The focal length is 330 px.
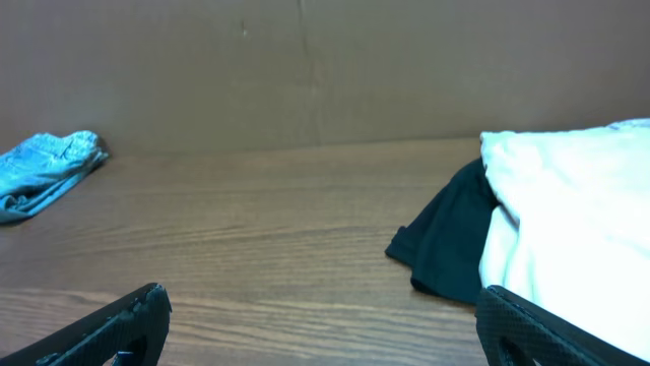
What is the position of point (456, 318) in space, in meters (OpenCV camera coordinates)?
(0.115, 0.118, 0.281)

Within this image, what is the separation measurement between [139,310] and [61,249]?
48.5cm

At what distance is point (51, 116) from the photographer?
2.299 ft

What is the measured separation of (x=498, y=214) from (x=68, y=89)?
791 mm

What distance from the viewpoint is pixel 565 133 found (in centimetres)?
46.4

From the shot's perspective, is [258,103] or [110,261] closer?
[110,261]

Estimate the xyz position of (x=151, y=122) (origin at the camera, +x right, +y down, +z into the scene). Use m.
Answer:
(-0.348, -0.121, 0.671)

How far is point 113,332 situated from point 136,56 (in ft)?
2.153

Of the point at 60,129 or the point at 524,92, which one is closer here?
the point at 524,92

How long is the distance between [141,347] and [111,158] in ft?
2.587

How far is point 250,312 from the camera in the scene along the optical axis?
1.031ft

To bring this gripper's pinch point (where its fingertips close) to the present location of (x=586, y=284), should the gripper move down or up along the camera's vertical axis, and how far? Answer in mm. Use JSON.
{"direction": "down", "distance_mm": 36}

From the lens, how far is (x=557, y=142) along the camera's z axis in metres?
0.427

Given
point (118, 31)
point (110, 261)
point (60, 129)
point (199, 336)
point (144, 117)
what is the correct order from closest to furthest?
point (199, 336)
point (110, 261)
point (118, 31)
point (144, 117)
point (60, 129)

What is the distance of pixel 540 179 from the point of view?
0.347 metres

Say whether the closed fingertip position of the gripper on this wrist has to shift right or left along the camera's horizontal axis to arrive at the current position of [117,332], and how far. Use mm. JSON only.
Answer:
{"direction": "left", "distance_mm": 45}

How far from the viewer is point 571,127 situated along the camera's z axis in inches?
22.00

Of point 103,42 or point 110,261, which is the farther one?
point 103,42

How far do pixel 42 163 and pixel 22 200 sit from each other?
0.476 ft

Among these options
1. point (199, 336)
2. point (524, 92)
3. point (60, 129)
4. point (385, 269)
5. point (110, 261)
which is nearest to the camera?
point (199, 336)

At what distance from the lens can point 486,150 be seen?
1.510ft

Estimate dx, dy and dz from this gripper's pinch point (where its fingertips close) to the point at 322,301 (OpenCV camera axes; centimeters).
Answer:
(0.1, 8.0, 22.1)

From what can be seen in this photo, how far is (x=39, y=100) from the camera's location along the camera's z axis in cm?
68.2

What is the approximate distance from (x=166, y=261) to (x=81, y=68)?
0.476 meters

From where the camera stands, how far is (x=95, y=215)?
1.701ft

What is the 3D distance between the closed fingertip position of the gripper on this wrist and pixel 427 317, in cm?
22.7

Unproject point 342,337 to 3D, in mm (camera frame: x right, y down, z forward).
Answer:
(18, 132, 279)
